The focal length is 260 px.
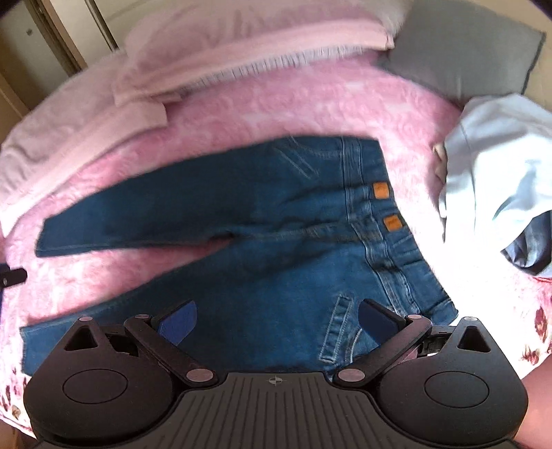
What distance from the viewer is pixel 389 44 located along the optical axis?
1.717 ft

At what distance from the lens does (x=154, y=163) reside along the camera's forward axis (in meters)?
0.517

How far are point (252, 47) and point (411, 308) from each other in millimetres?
661

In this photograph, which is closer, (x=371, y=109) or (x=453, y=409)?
(x=453, y=409)

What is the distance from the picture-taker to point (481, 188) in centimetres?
32.5

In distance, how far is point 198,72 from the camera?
1.732 ft

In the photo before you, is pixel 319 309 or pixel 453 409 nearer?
pixel 453 409

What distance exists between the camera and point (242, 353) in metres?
0.321

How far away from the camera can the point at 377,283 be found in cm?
34.0

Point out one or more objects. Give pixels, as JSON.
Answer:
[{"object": "grey cushion", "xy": [459, 48]}]

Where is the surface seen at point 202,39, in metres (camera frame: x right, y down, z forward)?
(-0.184, -0.487, 0.470)

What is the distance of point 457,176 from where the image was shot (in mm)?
354

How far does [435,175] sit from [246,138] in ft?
1.318

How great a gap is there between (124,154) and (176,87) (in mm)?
217

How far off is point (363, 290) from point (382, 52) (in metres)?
0.723

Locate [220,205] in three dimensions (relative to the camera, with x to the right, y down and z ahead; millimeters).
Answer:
(-100, -59, 441)

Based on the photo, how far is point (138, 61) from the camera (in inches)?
18.48

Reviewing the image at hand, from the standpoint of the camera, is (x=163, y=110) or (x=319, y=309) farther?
(x=163, y=110)
